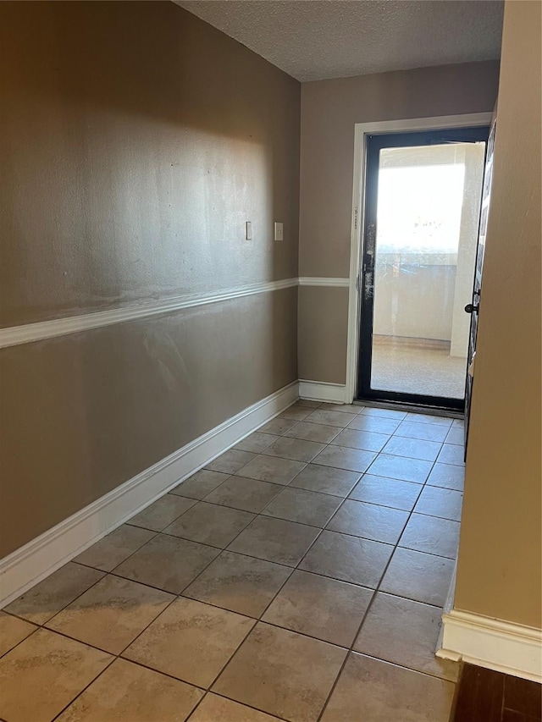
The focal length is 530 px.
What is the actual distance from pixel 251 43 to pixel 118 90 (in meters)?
1.18

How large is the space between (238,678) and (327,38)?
3.01 meters

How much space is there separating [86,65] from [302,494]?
205 centimetres

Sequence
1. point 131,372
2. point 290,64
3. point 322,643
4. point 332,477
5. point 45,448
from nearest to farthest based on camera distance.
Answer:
point 322,643 < point 45,448 < point 131,372 < point 332,477 < point 290,64

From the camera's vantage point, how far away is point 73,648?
1.64 m

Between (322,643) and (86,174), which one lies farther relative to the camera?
(86,174)

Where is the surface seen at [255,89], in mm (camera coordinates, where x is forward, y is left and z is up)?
(3162, 93, 1613)

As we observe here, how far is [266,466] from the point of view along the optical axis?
293 centimetres

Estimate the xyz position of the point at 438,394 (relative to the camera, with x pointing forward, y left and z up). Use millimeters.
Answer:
(3910, -1227, -249)

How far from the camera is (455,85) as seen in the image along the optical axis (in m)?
3.34

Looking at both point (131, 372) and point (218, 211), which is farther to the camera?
point (218, 211)

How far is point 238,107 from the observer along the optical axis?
301 centimetres

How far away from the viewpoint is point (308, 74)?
139 inches

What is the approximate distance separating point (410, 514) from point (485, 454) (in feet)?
3.44

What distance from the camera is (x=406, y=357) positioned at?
400 cm

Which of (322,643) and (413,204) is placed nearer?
(322,643)

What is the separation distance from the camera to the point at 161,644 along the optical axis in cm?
166

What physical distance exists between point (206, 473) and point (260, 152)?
6.43 ft

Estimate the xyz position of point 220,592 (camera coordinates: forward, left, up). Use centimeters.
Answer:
(189, 18, -82)

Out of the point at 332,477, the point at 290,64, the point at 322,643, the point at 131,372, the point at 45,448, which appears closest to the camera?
the point at 322,643

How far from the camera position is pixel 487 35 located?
2816mm

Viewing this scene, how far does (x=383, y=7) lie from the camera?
8.20 ft

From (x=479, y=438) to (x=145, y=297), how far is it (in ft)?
5.12
